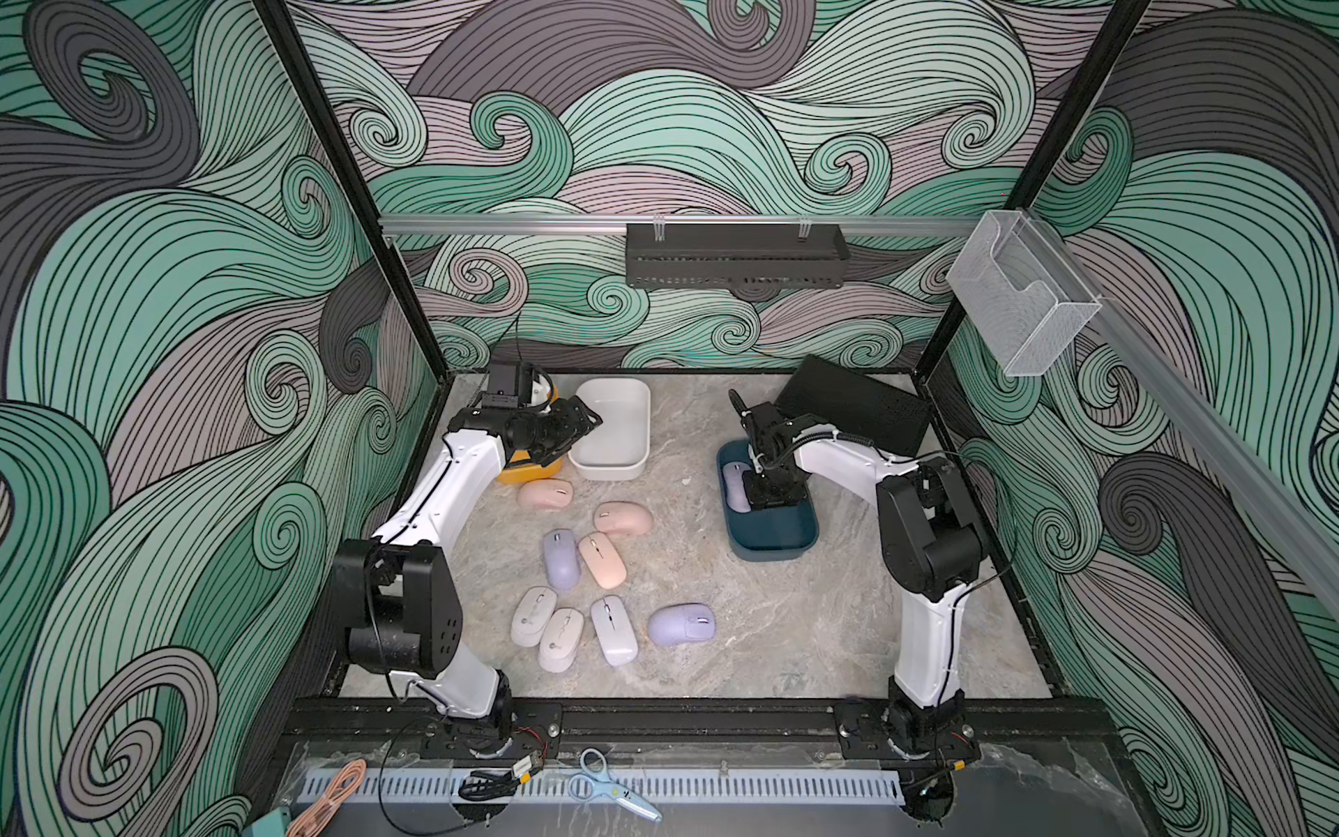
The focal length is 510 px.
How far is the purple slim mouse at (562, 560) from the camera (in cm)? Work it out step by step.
Physical span ≈ 10.6 cm
Edge pixels: (562, 529), (562, 590)
Span in the image = 590 - 529 = 61 px
Distance from the camera = focal length * physical span / span in the image = 510 * 10.6 / 61 = 88.6 cm
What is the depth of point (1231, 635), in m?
0.60
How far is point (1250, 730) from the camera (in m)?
0.58
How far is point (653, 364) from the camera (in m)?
1.26
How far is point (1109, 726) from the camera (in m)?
0.76
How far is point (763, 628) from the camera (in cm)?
84.9
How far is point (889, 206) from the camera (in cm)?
96.1
